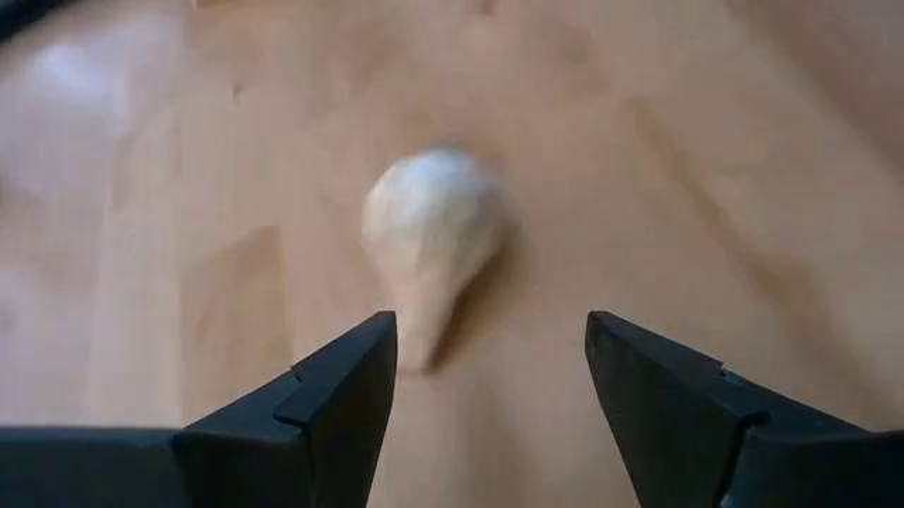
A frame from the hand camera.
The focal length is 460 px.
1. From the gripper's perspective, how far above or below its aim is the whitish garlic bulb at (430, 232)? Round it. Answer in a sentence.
Seen from the wrist camera, the whitish garlic bulb at (430, 232) sits off the gripper axis vertically, at 2 centimeters up.
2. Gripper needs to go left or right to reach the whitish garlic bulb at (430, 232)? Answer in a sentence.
Relative to the end effector, the whitish garlic bulb at (430, 232) falls on the left.
